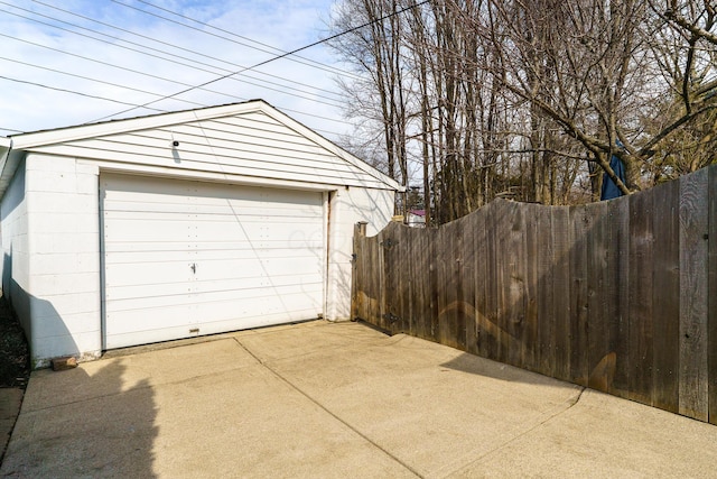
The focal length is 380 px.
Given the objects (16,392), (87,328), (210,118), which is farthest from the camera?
(210,118)

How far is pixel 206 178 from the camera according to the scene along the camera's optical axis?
506cm

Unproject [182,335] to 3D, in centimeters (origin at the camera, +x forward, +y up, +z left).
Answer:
(500, -126, 231)

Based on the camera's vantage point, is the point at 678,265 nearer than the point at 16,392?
Yes

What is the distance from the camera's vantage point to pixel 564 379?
3389 millimetres

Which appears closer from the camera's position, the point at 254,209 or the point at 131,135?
the point at 131,135

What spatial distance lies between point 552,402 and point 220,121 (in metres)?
4.91

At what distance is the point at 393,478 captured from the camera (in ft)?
7.00

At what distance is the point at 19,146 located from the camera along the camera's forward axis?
3844mm

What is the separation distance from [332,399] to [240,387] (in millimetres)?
921

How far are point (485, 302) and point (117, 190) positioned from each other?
4.45 m

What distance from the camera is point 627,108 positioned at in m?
4.14

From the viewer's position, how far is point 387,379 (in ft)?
12.0

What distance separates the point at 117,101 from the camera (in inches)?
337

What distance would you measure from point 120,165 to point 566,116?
4879mm

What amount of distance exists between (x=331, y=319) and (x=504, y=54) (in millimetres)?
4362

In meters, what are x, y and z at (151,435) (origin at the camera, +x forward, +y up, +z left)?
(2.63, -1.35, 1.43)

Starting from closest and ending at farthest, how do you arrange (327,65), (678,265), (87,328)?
(678,265)
(87,328)
(327,65)

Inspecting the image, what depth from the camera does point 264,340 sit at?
16.6 ft

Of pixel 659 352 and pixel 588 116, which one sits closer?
pixel 659 352

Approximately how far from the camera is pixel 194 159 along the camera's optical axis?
491 centimetres

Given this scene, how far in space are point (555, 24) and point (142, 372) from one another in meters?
5.43

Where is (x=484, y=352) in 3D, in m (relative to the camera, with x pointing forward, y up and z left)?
(4.08, -1.21, -1.35)
